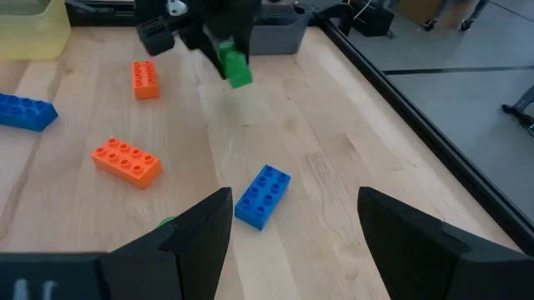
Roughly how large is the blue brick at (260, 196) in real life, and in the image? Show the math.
Real span: about 6.5 cm
Endpoints: (246, 222), (277, 169)
Apparent span = sqrt((277 - 246)^2 + (222 - 169)^2) = 61 px
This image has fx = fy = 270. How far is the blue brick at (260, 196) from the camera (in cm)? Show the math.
Depth = focal length * real span / apparent span = 270 * 6.5 / 61 = 28.8 cm
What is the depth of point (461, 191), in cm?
32.9
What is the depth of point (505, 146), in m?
1.68
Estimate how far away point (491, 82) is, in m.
2.24
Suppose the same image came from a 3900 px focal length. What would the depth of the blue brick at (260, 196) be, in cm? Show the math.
Depth = focal length * real span / apparent span = 3900 * 6.5 / 61 = 415.6 cm
